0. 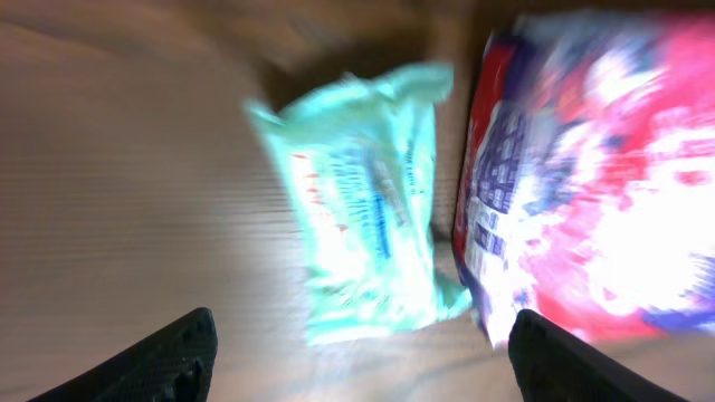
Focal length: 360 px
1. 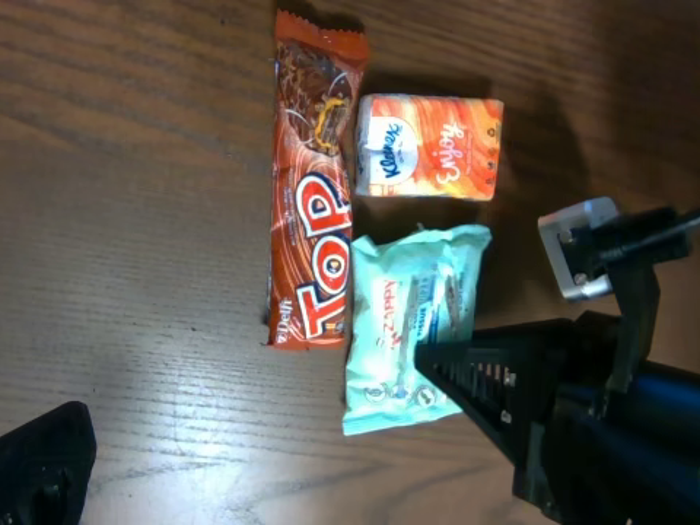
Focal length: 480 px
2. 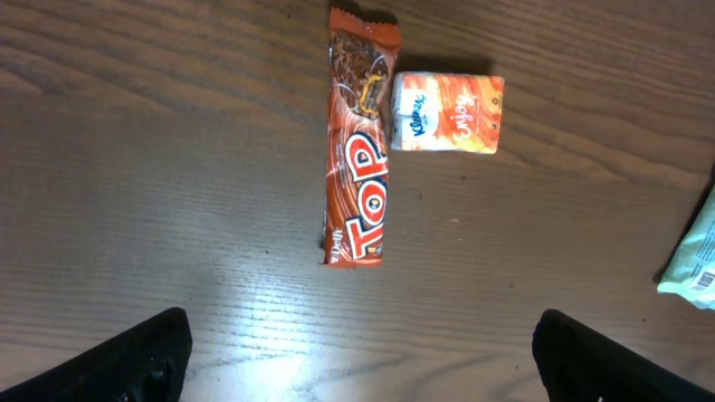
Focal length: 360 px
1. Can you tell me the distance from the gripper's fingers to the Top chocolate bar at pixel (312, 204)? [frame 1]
About 16.6 cm.
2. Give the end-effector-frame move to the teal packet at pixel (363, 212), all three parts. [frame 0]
The teal packet at pixel (363, 212) is 0.2 cm to the right, 0.4 cm up and 5.9 cm forward.
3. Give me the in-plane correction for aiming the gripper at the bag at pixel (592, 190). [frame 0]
Adjust 8.0 cm to the right and 2.2 cm up.
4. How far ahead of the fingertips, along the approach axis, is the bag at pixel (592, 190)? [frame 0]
About 4.1 cm along the axis.
